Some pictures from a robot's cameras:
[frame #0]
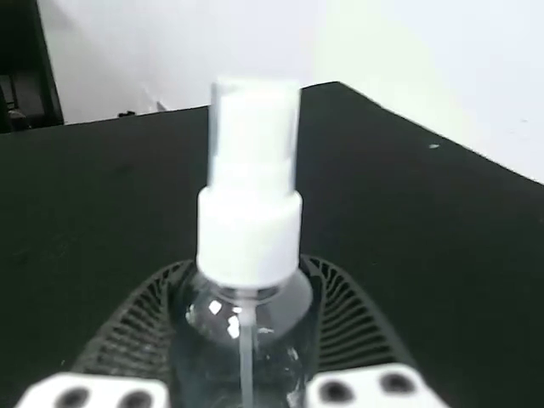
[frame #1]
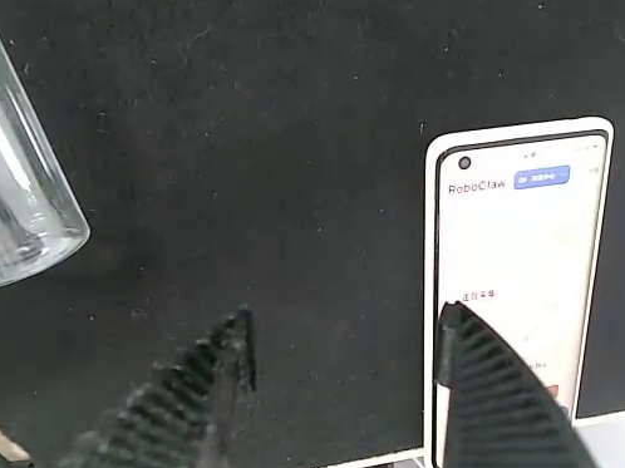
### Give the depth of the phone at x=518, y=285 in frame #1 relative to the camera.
23.7 cm

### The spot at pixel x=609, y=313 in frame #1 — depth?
24.9 cm

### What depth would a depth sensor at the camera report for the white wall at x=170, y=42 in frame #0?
89.4 cm

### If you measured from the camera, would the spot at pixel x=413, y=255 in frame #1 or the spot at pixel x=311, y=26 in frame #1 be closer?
the spot at pixel x=311, y=26 in frame #1

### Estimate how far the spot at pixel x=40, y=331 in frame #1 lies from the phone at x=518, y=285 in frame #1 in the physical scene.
18.9 cm

